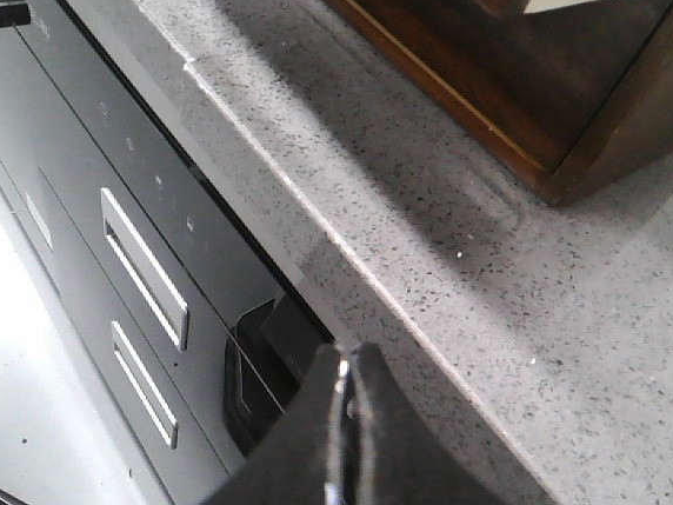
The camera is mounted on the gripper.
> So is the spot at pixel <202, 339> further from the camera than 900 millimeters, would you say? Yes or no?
No
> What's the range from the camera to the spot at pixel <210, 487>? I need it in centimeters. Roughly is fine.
67 centimeters
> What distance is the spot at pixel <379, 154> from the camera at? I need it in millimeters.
296 millimeters
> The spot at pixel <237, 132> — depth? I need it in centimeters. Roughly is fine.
29 centimeters
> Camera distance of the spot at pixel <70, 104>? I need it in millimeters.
581 millimeters
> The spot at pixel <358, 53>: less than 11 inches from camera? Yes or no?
No
